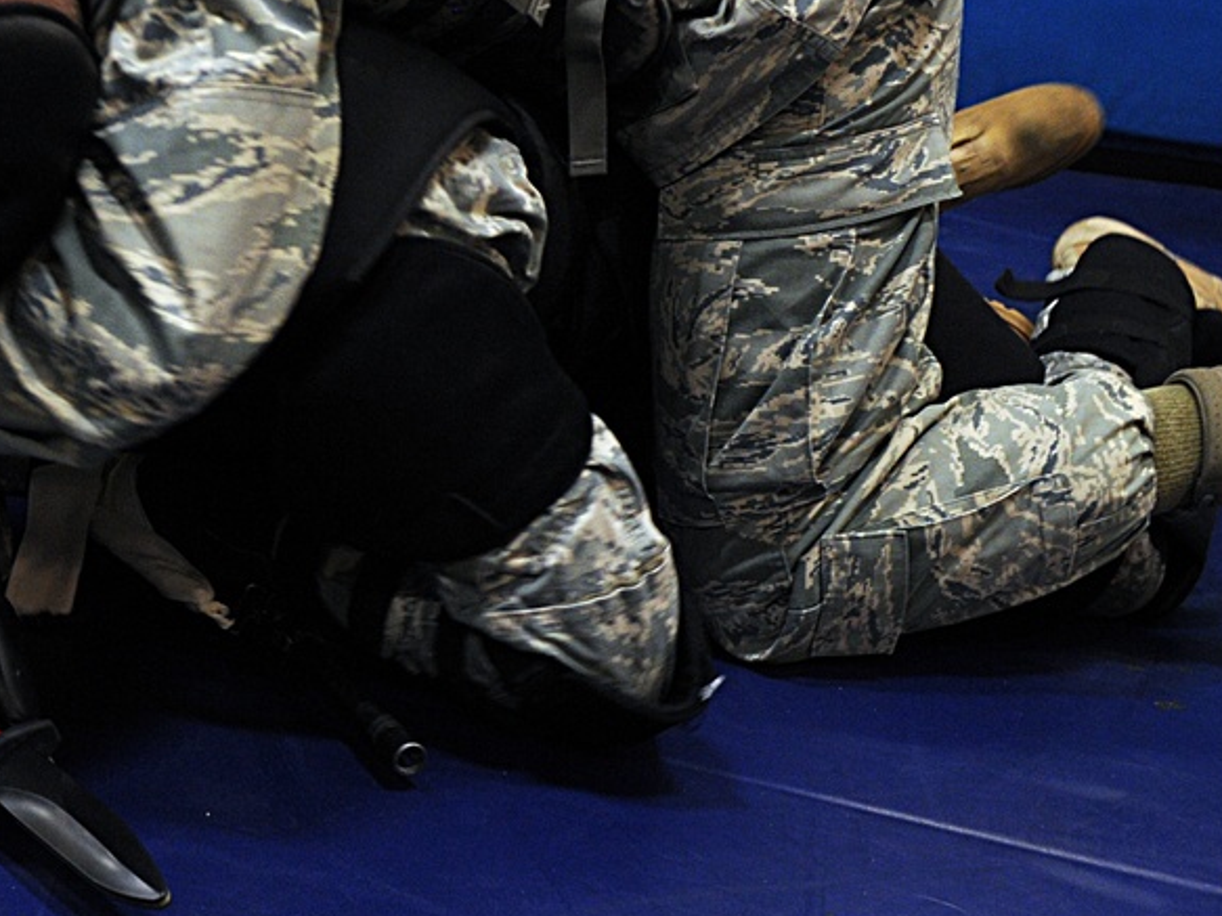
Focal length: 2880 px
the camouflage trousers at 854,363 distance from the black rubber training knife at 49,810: 0.6 metres
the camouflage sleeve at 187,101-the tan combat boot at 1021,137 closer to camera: The camouflage sleeve
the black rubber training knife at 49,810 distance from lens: 1.5 metres
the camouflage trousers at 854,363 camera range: 1.8 metres
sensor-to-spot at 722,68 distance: 1.7 metres
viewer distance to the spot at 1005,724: 1.7 metres
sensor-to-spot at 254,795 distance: 1.6 metres
